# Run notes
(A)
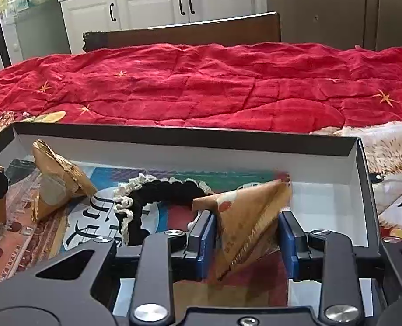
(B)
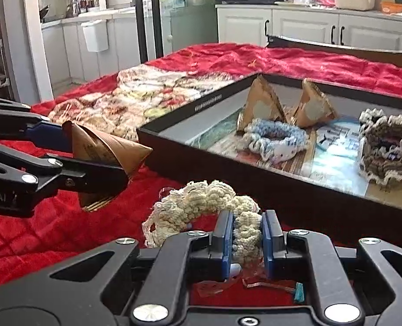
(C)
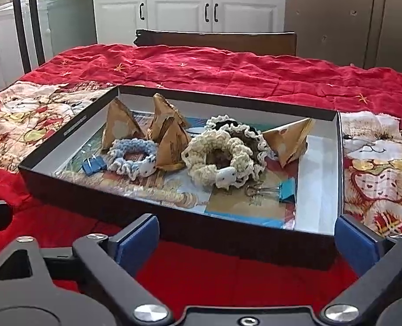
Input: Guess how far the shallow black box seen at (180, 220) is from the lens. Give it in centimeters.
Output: 25.9 cm.
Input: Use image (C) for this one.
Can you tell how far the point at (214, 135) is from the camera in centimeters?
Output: The depth is 33.8 cm.
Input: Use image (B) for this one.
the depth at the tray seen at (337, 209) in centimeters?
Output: Roughly 19.2 cm from the viewpoint.
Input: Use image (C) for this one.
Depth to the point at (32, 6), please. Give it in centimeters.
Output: About 165.9 cm from the camera.
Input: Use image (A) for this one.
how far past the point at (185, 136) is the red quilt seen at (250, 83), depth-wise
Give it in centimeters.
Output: Just about 12.7 cm.
